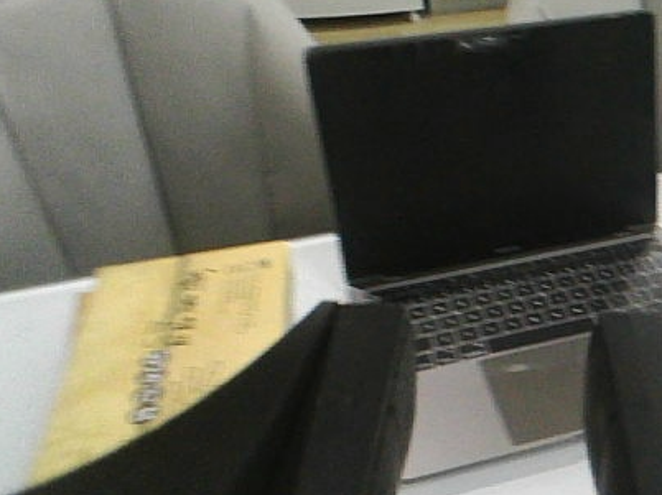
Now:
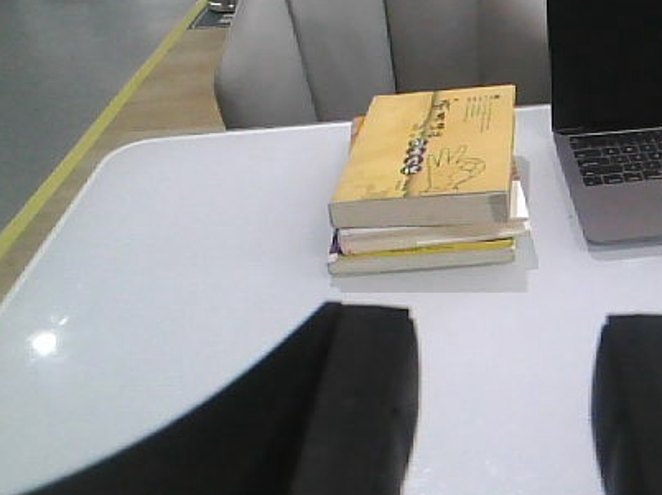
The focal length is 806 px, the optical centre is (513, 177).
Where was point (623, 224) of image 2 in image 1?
[433, 444]
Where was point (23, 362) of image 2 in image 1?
out of view
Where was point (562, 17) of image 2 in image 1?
[344, 152]
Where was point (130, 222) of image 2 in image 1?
out of view
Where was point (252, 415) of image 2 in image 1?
on the gripper
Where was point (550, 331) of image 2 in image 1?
out of view
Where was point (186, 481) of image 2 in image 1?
on the gripper
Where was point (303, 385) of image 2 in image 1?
on the gripper
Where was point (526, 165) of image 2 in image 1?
hidden
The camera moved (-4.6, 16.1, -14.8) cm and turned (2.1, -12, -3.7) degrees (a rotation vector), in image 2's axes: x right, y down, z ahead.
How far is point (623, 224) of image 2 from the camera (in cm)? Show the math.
In image 1: (433, 444)
Lens distortion: small
Without the rotation = (433, 444) rotated by (-2.1, 12, 3.7) degrees = (584, 477)
Parallax in y = 477 - 224 = 253 px
Pixels from centre = 477 - 177 = 300 px
Depth = (focal length * move down - pixels from centre * move ahead) / parallax = (806 * 16.1 - 300 * (-14.8)) / 253 = (12976.6 - (-4440)) / 253 = 17416.6 / 253 = 68.8 cm
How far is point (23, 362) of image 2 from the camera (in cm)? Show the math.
In image 1: out of view, so can't triangulate
Depth: about 58.9 cm
